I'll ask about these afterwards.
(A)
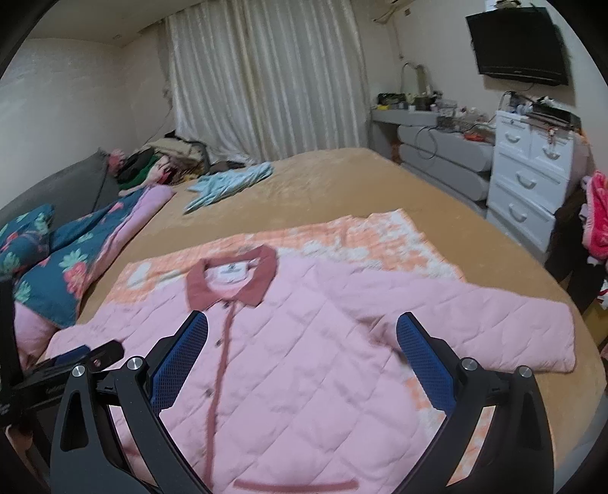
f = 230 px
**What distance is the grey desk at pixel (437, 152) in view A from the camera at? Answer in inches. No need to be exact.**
56

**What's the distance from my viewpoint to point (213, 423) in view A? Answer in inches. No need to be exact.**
9

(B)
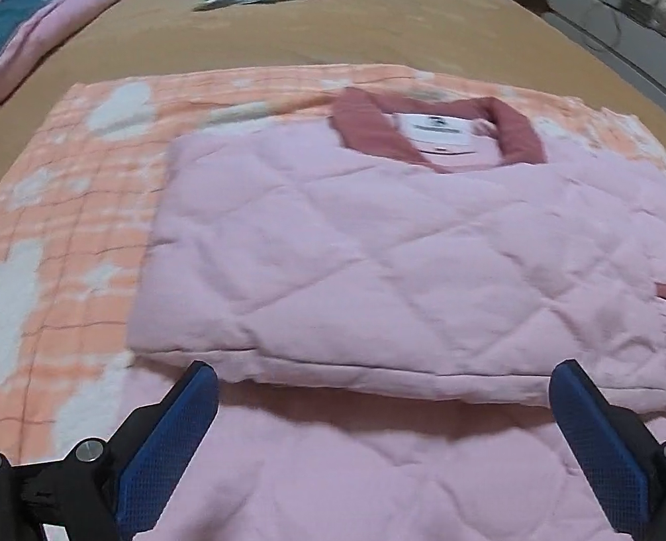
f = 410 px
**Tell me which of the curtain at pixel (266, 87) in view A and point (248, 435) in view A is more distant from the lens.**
curtain at pixel (266, 87) in view A

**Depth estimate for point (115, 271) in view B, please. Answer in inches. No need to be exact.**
12

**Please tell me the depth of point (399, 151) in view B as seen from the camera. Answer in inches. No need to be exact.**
14

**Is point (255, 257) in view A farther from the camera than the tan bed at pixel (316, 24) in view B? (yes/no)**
no

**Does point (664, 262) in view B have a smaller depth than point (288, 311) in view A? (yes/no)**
yes

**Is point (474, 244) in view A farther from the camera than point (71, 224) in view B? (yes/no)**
yes

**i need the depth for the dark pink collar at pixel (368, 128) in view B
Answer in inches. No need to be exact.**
15

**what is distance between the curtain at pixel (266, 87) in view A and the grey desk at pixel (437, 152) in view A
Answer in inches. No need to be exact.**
74

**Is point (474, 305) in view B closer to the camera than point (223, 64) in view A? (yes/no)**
yes

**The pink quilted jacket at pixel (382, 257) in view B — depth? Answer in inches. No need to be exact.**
9

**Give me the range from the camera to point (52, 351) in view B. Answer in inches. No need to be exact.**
10

